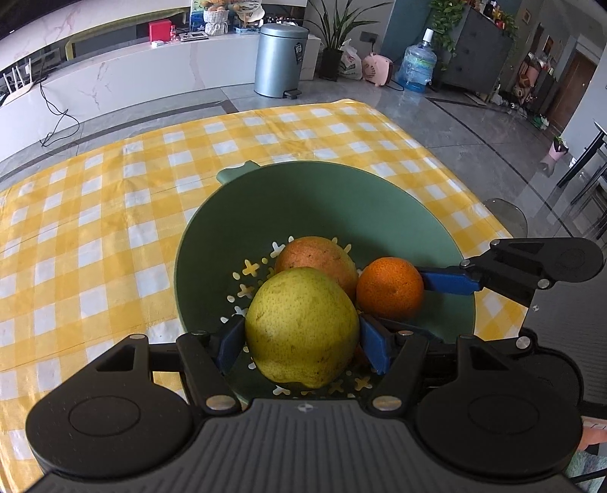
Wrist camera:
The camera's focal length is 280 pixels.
From the green bowl at pixel [303, 197] to the desk at pixel [95, 227] it is 22.6 centimetres.
The depth of the desk at pixel [95, 227] is 24.3 centimetres.
Along the camera's viewing axis, point [181, 37] is 109.1 centimetres out.
Given point [324, 371] and point [92, 110], the farther one from the lens is point [92, 110].
